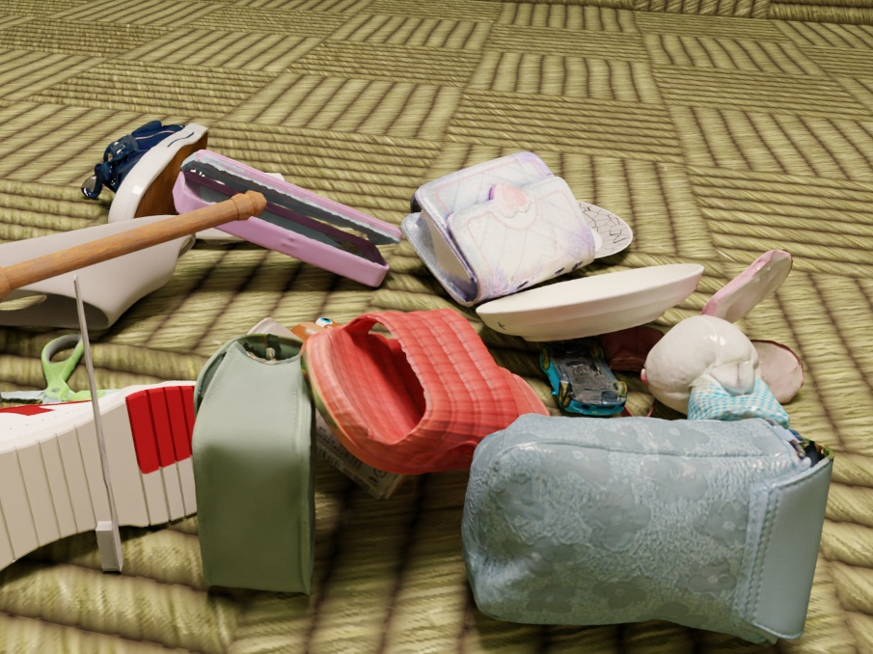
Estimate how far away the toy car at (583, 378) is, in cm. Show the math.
Edges: (550, 384), (626, 384)
Real span across the line of sight: about 5.8 cm
Span in the image = 626 - 550 = 76 px
Focal length: about 890 px
Depth = focal length * real span / span in the image = 890 * 5.8 / 76 = 67.9 cm
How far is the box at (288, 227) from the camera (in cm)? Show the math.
Edges: (177, 176), (386, 262)
Real span across the line of sight: about 21.2 cm
Span in the image = sqrt((386 - 177)^2 + (262 - 176)^2) = 226 px
Depth = focal length * real span / span in the image = 890 * 21.2 / 226 = 83.5 cm
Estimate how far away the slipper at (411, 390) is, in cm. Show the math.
Edges: (313, 400), (541, 401)
Real span across the line of sight: about 13.9 cm
Span in the image = sqrt((541 - 313)^2 + (401 - 400)^2) = 228 px
Depth = focal length * real span / span in the image = 890 * 13.9 / 228 = 54.3 cm
